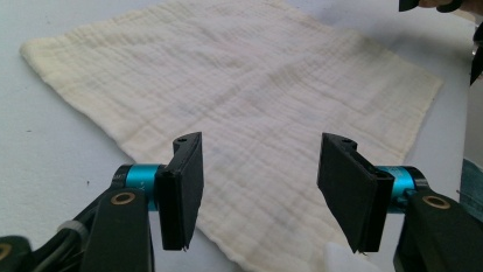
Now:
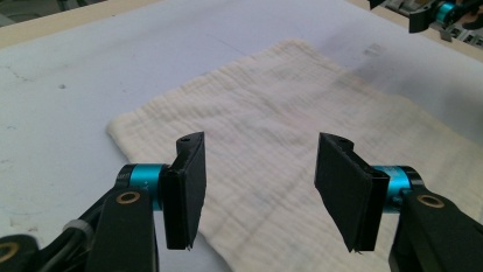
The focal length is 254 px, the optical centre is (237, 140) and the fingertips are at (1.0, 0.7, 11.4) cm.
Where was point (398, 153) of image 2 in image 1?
[342, 76]
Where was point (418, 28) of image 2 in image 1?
out of view
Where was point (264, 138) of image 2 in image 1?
[197, 61]
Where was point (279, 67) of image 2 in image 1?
[223, 4]
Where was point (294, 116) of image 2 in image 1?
[233, 43]
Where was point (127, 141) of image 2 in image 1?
[42, 61]
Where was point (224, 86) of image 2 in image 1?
[161, 19]
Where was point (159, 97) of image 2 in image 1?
[85, 25]
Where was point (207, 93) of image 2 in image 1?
[141, 25]
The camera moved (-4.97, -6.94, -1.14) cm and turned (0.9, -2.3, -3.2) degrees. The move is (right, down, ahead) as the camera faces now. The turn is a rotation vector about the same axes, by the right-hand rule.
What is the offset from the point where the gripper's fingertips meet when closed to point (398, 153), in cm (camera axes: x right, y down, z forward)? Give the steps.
In image 1: (342, 76)
Lens distortion: small
Without the rotation = (342, 76) rotated by (-0.9, 2.3, 3.2) degrees = (357, 85)
Shift in y = 85 - 153 = -68 px
Pixels from centre = 85 - 140 = -55 px
Depth = (focal length * move down - pixels from centre * move ahead) / shift = (254 * (-6.94) - (-55) * (-1.14)) / (-68) = (-1762.76 - 62.7) / (-68) = -1825.46 / (-68) = 26.8 cm
Right of the camera ~ 17.2 cm
Down from the camera ~ 1.4 cm
Offset = (right, down, depth) - fingertips = (17.2, 1.4, 26.8) - (1.0, 0.7, 11.4) = (16.2, 0.7, 15.4) cm
Is that point where the fingertips would close? no
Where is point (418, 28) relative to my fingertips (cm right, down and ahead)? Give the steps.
In image 1: out of view, so can't triangulate
Depth by eye ~ 24.9 cm
Right of the camera ~ 18.0 cm
Down from the camera ~ -11.1 cm
Offset = (right, down, depth) - fingertips = (18.0, -11.1, 24.9) - (1.0, 0.7, 11.4) = (17.0, -11.8, 13.5) cm
Is that point where the fingertips would close? no
